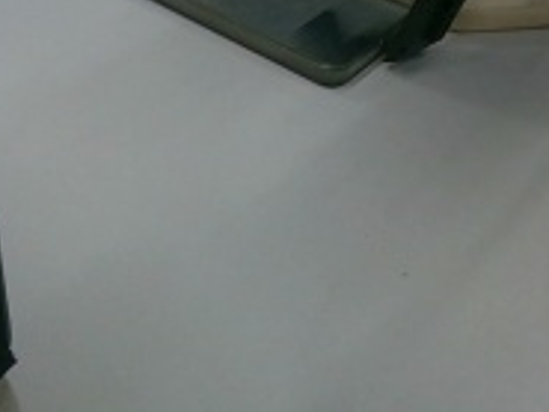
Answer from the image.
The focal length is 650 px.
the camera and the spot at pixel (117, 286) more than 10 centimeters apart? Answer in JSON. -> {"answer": true}
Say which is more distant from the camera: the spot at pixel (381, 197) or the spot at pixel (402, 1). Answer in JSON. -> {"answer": "spot at pixel (402, 1)"}
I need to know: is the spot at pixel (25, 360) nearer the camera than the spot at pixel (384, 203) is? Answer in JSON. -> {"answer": true}
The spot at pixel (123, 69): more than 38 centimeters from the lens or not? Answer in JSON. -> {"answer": false}
